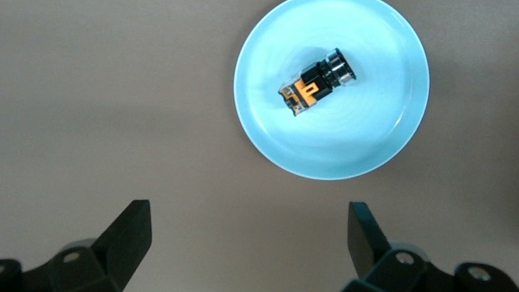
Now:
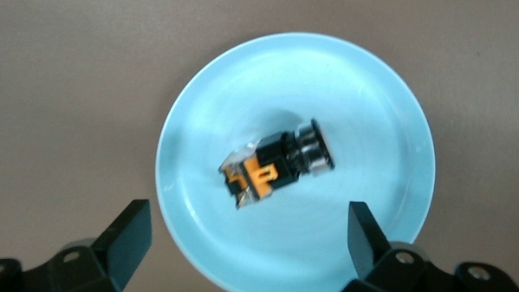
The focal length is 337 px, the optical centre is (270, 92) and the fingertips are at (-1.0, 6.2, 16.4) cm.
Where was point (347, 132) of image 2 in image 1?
[362, 55]
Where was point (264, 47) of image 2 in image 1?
[295, 4]
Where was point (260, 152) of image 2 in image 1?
[304, 76]
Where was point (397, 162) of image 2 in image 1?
[401, 71]
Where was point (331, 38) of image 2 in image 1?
out of view
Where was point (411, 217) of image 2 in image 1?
[416, 108]
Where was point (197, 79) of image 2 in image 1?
[252, 36]
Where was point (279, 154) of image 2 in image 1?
[317, 75]
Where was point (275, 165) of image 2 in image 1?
[316, 83]
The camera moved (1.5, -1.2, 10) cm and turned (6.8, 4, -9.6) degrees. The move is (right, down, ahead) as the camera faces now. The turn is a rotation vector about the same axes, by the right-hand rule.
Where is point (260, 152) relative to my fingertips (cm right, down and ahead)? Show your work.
In image 1: (304, 76)
Lens distortion: small
Without the rotation = (304, 76) rotated by (-6.8, -4, 9.6) degrees = (279, 120)
Disparity in y = 120 - 152 = -32 px
Pixels from centre = 120 - 92 = 28 px
Depth = (focal length * move down - pixels from centre * move ahead) / disparity = (337 * (-1.2) - 28 * 10) / (-32) = (-404.4 - 280) / (-32) = -684.4 / (-32) = 21.4 cm
Right of the camera = (x - centre x) * depth / focal length = (260 - 270) * 21.4 / 337 = -0.6 cm
Down from the camera = (y - centre y) * depth / focal length = (152 - 92) * 21.4 / 337 = 3.8 cm
From the fingertips = (right, down, depth) - fingertips = (-0.6, 3.8, 21.4) - (-1.0, 6.2, 16.4) = (0.4, -2.4, 5.0) cm
Between the fingers? no
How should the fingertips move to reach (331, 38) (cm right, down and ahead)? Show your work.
In image 1: out of view, so can't triangulate
Depth by eye ~ 21.9 cm
Right of the camera = (x - centre x) * depth / focal length = (331 - 270) * 21.9 / 337 = 4.0 cm
Down from the camera = (y - centre y) * depth / focal length = (38 - 92) * 21.9 / 337 = -3.5 cm
From the fingertips = (right, down, depth) - fingertips = (4.0, -3.5, 21.9) - (-1.0, 6.2, 16.4) = (5.0, -9.7, 5.5) cm
Between the fingers? no
